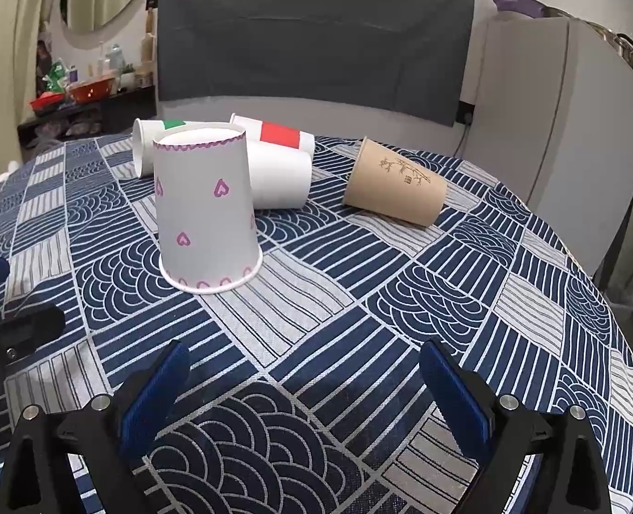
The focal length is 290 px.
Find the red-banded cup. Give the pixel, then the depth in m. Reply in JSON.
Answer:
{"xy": [276, 133], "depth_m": 0.270}

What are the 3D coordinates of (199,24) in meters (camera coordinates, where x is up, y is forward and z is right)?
(0.848, 0.721, -0.406)

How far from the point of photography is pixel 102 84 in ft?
2.010

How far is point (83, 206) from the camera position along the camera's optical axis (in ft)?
0.748

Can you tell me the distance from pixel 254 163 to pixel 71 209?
21.9 centimetres

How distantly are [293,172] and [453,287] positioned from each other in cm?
15.4

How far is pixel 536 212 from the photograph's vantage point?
0.563 m

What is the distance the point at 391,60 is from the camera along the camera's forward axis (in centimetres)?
79.5

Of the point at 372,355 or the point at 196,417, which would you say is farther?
the point at 372,355

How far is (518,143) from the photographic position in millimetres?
629

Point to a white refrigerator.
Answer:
[558,105]

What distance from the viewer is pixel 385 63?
803mm

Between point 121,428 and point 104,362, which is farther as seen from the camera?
point 104,362

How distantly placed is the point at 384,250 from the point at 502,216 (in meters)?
0.224

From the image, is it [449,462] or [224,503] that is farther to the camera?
[449,462]

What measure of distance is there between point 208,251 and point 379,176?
0.152 meters

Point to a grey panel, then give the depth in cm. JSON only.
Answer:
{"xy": [310, 40], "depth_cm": 76.9}

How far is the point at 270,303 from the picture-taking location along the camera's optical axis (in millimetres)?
169

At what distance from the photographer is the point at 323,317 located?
16.4cm

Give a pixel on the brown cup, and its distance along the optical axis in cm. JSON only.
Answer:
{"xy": [396, 187], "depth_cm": 23.3}

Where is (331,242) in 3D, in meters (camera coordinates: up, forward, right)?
(0.011, 0.224, 0.012)
